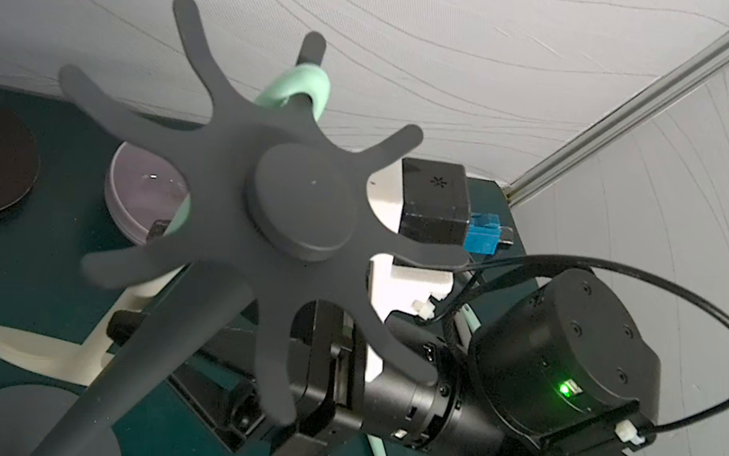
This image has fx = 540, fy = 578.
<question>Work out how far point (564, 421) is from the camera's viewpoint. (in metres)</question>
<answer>~0.230m</answer>
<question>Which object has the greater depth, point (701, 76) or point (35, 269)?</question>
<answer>point (701, 76)</answer>
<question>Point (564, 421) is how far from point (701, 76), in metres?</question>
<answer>~0.744m</answer>
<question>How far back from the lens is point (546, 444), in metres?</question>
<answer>~0.243m</answer>
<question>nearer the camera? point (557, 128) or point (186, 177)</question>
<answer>point (186, 177)</answer>
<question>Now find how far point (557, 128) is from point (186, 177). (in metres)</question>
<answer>~0.830m</answer>
